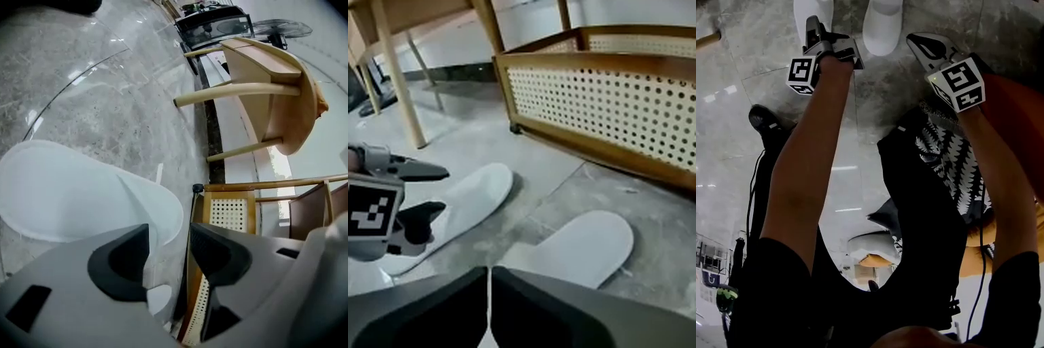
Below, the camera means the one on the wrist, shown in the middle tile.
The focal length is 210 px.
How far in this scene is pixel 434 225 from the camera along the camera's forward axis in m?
0.342

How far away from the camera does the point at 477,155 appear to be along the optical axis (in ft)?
1.585

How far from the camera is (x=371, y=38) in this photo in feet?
1.403

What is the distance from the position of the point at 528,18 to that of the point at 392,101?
3.705 feet

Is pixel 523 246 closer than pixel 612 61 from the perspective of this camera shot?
No

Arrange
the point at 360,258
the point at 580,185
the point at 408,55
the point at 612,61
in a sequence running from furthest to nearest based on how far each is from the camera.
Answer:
the point at 408,55
the point at 580,185
the point at 612,61
the point at 360,258

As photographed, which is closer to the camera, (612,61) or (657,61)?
(657,61)

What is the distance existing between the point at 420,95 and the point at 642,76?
1267 millimetres

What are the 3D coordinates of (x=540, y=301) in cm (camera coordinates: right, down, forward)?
(0.8, 4.8, 7.5)

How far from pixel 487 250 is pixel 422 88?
1.438 metres

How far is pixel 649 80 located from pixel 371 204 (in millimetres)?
306

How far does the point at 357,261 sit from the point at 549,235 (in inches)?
13.24

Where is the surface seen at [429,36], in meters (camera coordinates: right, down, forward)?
(-0.550, -0.860, 1.111)

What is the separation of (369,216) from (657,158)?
0.329 metres

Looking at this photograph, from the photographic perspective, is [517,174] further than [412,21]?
No

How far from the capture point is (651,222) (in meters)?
0.272

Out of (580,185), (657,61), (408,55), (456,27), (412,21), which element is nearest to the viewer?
(657,61)

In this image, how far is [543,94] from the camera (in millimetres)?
357

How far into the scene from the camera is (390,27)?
0.441 m

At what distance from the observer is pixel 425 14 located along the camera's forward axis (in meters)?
0.493

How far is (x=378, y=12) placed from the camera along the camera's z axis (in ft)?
1.314

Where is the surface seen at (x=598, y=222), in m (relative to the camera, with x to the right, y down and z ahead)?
(0.104, 0.064, 0.283)

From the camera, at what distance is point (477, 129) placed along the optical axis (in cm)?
59.4
